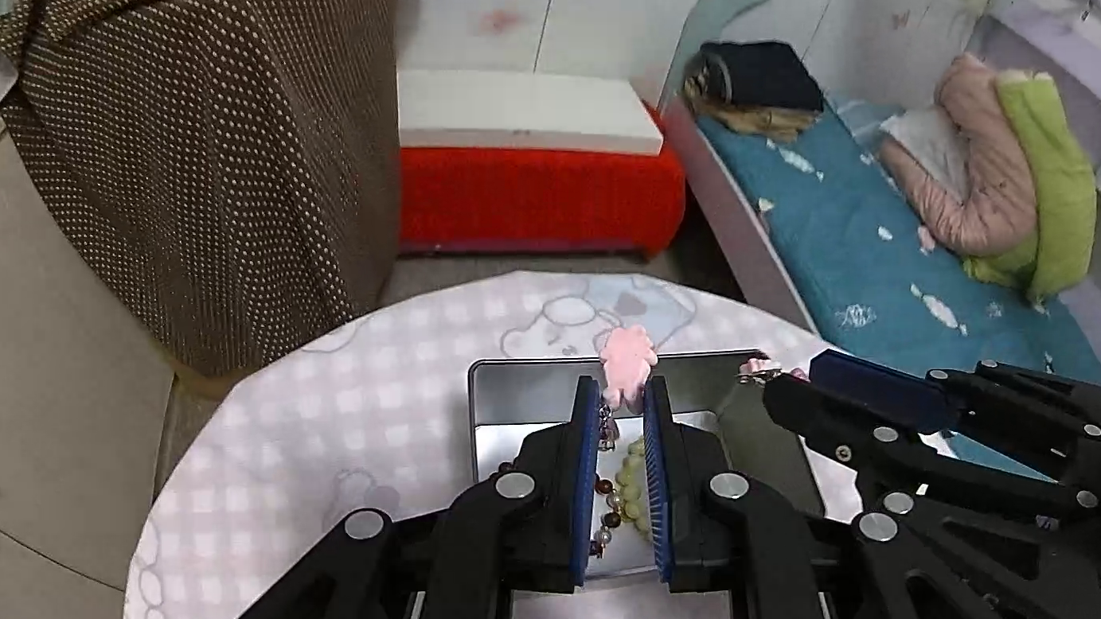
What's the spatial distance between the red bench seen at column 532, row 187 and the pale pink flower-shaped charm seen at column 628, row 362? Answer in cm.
~97.2 centimeters
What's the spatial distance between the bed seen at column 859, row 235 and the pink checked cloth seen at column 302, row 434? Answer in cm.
~106.1 centimeters
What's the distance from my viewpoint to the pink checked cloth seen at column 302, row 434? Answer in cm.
~20.7 centimeters
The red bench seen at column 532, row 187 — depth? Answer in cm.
~106.4 centimeters
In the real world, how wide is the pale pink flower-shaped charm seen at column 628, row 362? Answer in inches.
~0.6 inches
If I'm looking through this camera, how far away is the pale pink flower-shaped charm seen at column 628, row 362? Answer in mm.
~136 millimeters
